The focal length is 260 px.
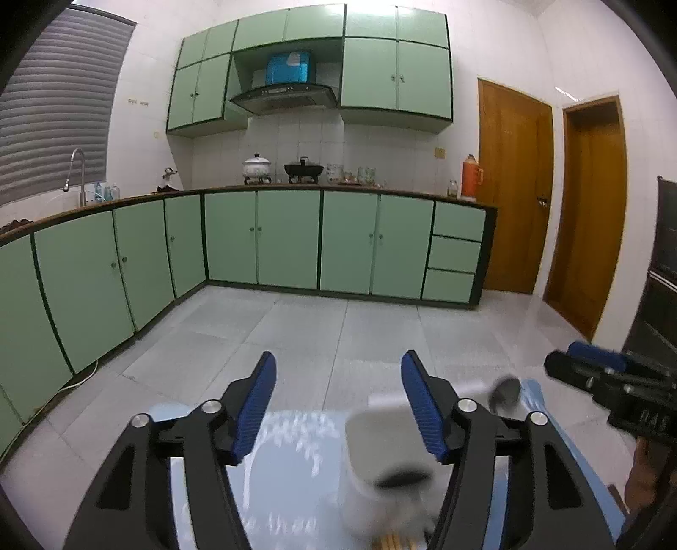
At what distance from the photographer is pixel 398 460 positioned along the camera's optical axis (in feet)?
0.439

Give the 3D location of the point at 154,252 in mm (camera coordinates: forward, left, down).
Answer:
(1256, 1103, -210)

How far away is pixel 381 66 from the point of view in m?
1.282

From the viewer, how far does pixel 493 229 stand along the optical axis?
4.978 feet

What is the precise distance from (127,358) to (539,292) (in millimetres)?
3387

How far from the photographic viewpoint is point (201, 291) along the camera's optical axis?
5.978ft

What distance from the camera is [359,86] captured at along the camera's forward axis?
136.4 centimetres

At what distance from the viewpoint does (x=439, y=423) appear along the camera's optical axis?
0.071m

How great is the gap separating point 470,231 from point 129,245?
2.059 meters

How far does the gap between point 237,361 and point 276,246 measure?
2.937ft

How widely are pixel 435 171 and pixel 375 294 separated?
1.162m

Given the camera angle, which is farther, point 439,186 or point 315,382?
point 439,186

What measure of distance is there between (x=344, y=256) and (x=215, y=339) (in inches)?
38.37

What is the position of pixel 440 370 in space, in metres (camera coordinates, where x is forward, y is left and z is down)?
(1.140, -0.486, 0.398)

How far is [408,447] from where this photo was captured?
5.78 inches

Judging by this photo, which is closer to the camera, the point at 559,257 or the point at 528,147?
the point at 528,147

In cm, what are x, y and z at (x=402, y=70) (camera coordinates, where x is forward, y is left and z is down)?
(127.4, -43.4, -149.0)

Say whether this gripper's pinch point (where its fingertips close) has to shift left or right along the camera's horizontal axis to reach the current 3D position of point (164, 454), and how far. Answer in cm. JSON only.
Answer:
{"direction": "left", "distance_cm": 5.6}

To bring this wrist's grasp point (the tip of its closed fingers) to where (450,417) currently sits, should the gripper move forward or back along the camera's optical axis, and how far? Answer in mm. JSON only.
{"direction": "back", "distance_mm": 58}

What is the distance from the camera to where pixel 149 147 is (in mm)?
1474

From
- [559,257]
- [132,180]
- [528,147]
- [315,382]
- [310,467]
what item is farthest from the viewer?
[559,257]

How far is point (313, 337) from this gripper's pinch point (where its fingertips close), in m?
1.271

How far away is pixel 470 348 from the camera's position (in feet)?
4.311

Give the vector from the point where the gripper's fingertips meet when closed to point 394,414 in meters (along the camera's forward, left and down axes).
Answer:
(0.033, -0.039, 0.054)

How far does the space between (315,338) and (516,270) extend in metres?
2.062

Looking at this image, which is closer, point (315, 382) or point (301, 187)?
point (315, 382)

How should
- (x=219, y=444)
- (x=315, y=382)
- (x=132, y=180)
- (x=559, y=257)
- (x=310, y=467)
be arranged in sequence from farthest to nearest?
(x=559, y=257)
(x=132, y=180)
(x=315, y=382)
(x=310, y=467)
(x=219, y=444)
